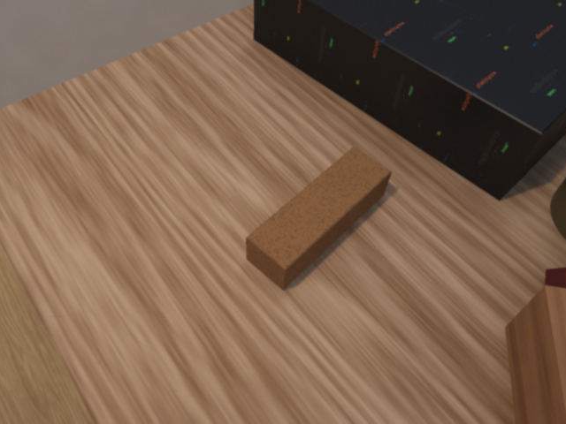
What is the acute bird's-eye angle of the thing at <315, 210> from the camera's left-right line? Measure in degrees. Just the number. 48
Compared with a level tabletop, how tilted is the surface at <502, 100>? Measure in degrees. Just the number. 0
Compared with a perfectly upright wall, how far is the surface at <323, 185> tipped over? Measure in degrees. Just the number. 90
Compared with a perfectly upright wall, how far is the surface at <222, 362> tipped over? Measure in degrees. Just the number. 90
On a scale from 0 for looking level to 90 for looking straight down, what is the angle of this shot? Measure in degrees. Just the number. 54
